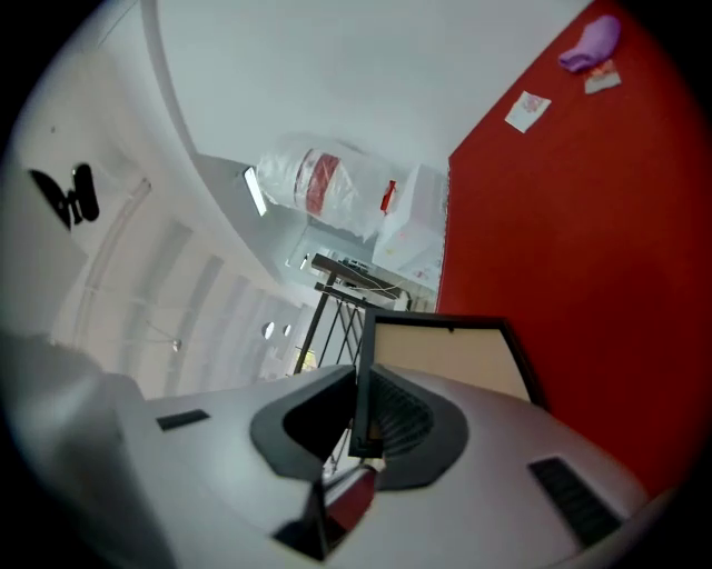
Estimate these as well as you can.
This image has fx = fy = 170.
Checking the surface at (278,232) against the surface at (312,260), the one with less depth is the surface at (312,260).
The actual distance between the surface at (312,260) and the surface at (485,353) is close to 2031 mm.
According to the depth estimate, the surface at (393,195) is 464 mm from the camera.
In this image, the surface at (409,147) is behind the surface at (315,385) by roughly 393 mm.
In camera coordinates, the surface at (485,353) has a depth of 123 mm.
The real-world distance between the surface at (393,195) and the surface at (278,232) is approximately 4415 mm.
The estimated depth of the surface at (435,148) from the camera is 440 mm.
